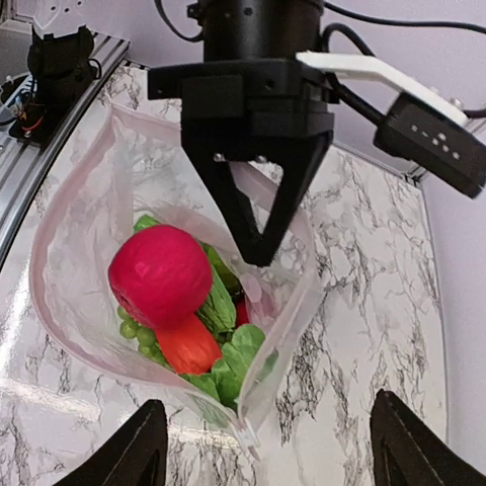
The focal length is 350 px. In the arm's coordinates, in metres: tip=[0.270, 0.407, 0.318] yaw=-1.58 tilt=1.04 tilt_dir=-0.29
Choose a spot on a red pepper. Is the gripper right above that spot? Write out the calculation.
Red pepper: at (187, 346)
Spot straight below the gripper: (145, 416)
Gap right in the picture ≈ 0.010 m
Gap up in the picture ≈ 0.053 m
Picture right, in the arm's axes = (cos(yaw), sin(yaw)) = (cos(-1.58), sin(-1.58)) = (-0.009, -1.000)
Picture up, in the arm's axes = (-sin(yaw), cos(yaw)) = (1.000, -0.009)
Move = gap right × picture right + gap up × picture up = 0.010 × (-0.009, -1.000) + 0.053 × (1.000, -0.009) = (0.053, -0.010) m
Goal = tip + move = (0.270, 0.407) + (0.053, -0.010) = (0.323, 0.397) m
Distance to move = √(0.053² + (-0.010)²) = 0.054 m
Lined up (within 0.02 m)? 0.054 ≥ 0.02, so no
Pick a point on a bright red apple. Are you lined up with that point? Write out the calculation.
Bright red apple: at (160, 274)
Spot straight below the gripper: (145, 416)
Gap right in the picture ≈ -0.022 m (measured in the arm's xy plane; from this camera angle, the point appears right of the landing spot)
Gap up in the picture ≈ 0.087 m
Picture right, in the arm's axes = (cos(yaw), sin(yaw)) = (cos(-1.58), sin(-1.58)) = (-0.009, -1.000)
Picture up, in the arm's axes = (-sin(yaw), cos(yaw)) = (1.000, -0.009)
Move = gap right × picture right + gap up × picture up = -0.022 × (-0.009, -1.000) + 0.087 × (1.000, -0.009) = (0.087, 0.021) m
Goal = tip + move = (0.270, 0.407) + (0.087, 0.021) = (0.357, 0.428) m
Distance to move = √(0.087² + 0.021²) = 0.089 m
Lined up (within 0.02 m)? 0.089 ≥ 0.02, so no
